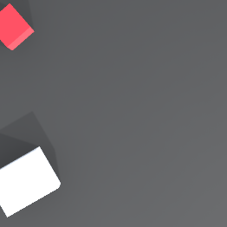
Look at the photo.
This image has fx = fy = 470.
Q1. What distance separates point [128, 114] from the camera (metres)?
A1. 0.406 metres

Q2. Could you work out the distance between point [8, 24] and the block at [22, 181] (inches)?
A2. 5.0 inches

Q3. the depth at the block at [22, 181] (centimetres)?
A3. 38.2 centimetres

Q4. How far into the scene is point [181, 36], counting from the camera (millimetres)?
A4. 406 millimetres

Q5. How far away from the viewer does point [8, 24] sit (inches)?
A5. 14.8 inches

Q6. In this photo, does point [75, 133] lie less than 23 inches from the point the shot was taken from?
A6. yes

